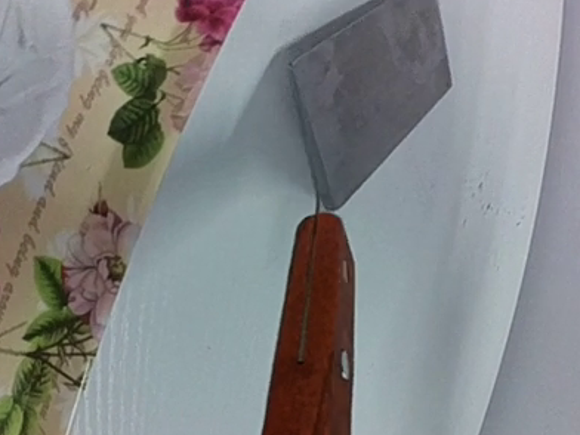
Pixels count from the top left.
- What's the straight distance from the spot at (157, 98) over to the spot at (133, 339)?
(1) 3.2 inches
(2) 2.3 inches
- 1
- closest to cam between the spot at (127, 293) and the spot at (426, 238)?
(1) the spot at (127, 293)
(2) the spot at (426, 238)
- 1
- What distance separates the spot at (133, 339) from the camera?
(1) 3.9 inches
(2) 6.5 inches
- 2
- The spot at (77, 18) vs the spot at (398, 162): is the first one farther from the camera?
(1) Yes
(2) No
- 2
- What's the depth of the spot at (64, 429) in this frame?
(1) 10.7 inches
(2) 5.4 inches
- 2
